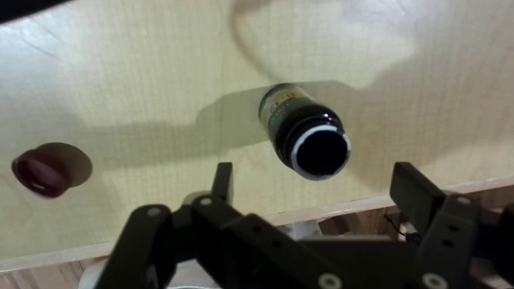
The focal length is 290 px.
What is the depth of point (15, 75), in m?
0.21
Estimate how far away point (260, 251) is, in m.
0.08
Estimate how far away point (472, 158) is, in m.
0.31
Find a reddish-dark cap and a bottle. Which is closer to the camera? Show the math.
Reddish-dark cap: pixel (42, 174), depth ~ 22.4 cm
Bottle: pixel (286, 110), depth ~ 20.1 cm
Depths: 20.1 < 22.4
Closer to the camera: bottle
